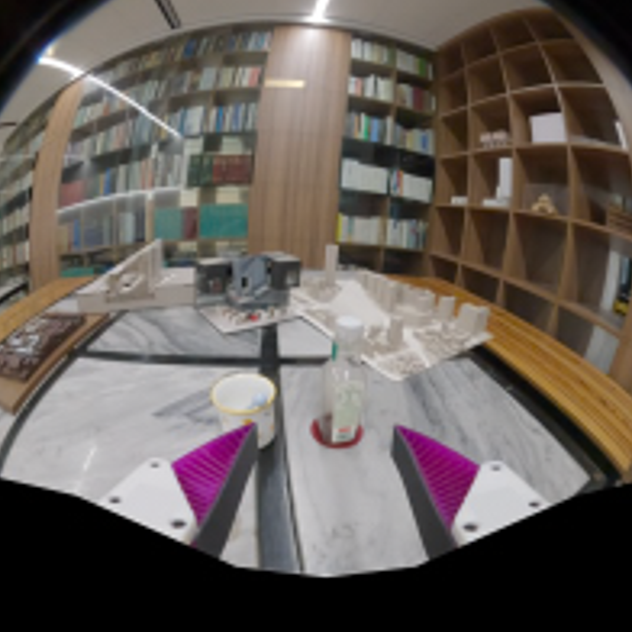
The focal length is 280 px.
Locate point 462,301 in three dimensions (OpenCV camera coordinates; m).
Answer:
(0.972, -0.101, 1.696)

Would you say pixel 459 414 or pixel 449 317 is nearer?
pixel 459 414

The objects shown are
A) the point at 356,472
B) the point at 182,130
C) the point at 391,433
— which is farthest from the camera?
the point at 182,130

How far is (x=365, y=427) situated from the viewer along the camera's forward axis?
1.558 ft

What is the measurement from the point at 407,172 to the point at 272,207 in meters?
1.478

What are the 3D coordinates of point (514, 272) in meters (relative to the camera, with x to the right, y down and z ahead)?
(1.411, -0.321, 1.632)

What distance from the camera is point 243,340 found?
0.777 meters

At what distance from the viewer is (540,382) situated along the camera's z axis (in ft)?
2.424

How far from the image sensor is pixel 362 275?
4.483 ft

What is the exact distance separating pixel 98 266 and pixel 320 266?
2334mm

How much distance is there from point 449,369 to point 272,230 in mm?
1983

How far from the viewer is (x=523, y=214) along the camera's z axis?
1.408m

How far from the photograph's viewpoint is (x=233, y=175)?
6.930 feet

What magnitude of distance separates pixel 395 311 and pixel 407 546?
86.2cm

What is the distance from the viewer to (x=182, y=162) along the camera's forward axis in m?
2.006

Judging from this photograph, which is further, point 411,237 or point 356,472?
point 411,237

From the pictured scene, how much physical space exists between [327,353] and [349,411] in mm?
334

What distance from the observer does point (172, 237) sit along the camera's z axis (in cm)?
222.8

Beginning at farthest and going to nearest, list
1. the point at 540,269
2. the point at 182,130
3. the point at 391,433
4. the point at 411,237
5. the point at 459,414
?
1. the point at 411,237
2. the point at 182,130
3. the point at 540,269
4. the point at 459,414
5. the point at 391,433

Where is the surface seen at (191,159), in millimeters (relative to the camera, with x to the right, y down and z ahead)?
(-1081, -1350, 1982)

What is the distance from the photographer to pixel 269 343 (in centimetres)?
76.7

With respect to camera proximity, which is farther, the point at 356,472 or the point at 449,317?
the point at 449,317

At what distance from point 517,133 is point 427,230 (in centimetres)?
146.3
